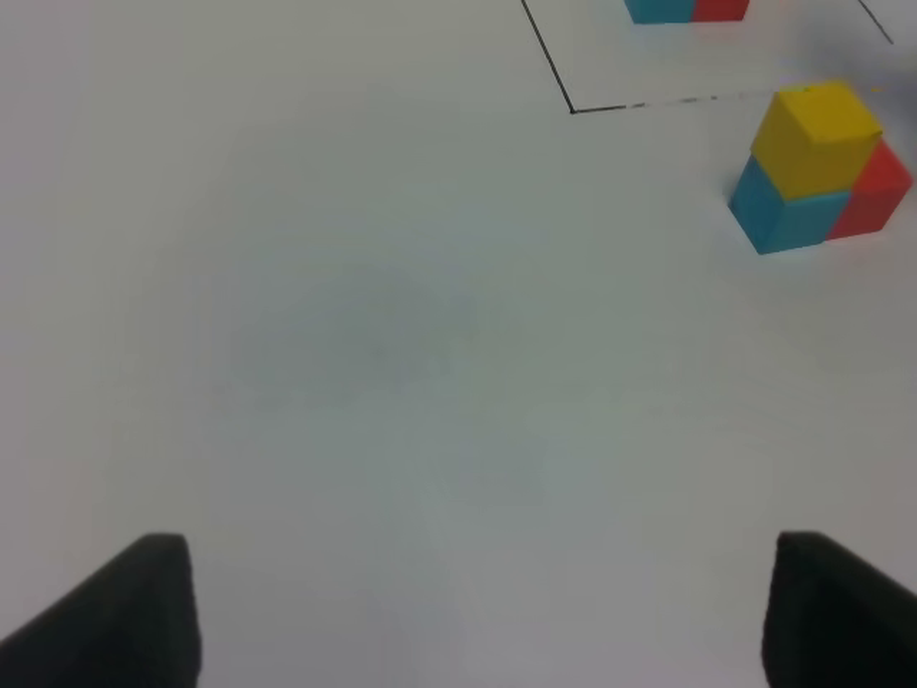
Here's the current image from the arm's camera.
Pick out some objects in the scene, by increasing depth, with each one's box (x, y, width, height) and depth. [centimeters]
yellow cube: [752, 82, 131, 119]; 40.9 cm
red cube: [827, 140, 86, 99]; 45.2 cm
blue cube: [729, 156, 122, 98]; 45.4 cm

